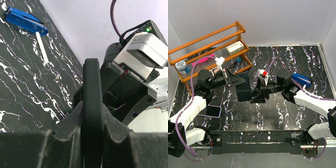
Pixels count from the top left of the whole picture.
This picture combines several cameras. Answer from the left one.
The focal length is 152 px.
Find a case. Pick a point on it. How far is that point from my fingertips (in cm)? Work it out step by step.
Where the fingertips would meet: pixel (92, 103), depth ≈ 14.9 cm
Case: pixel (91, 88), depth ≈ 9.7 cm
Forward = object depth - fingertip depth = 9.7 - 14.9 = -5.2 cm
Right of the fingertips ≈ 0.1 cm
Down from the fingertips ≈ -1.6 cm
Total distance = √(forward² + right² + down²) = √((-5.2)² + 0.1² + (-1.6)²) = 5.4 cm
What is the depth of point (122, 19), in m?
0.685
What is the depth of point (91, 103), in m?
0.089
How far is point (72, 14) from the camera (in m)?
0.707
